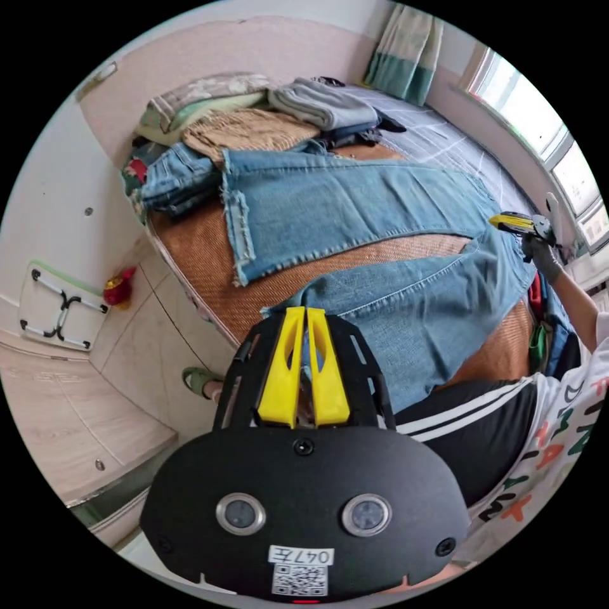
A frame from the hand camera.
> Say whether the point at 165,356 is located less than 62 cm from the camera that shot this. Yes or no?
No
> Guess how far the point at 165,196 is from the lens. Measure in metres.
~0.264 m
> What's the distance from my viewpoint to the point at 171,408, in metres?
~0.846 m
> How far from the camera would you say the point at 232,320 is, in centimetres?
~33.3 cm
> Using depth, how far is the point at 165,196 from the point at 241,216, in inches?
~7.2 in
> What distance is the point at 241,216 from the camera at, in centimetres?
~35.1 cm
